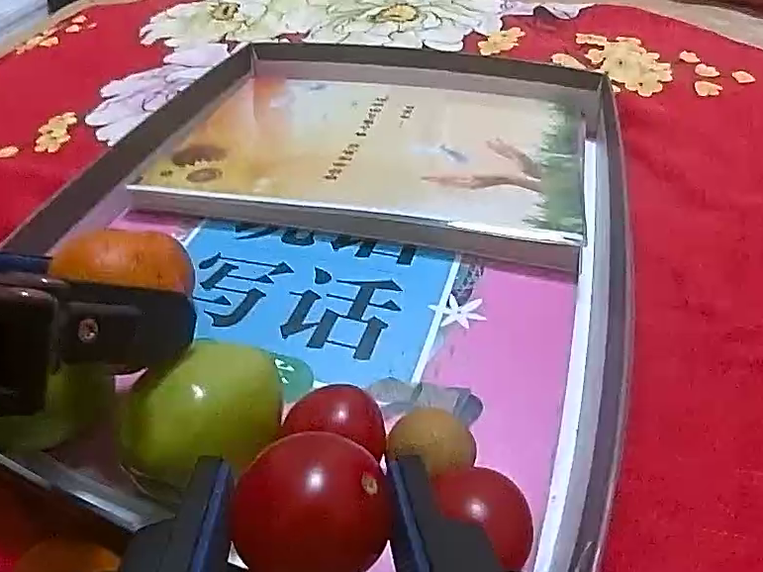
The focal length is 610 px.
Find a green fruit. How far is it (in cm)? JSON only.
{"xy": [218, 399], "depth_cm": 15.0}
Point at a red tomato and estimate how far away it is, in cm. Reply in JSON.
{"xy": [311, 511], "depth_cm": 10.3}
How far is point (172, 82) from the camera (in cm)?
39.1
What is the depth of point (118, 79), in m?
0.408
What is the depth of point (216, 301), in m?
0.228
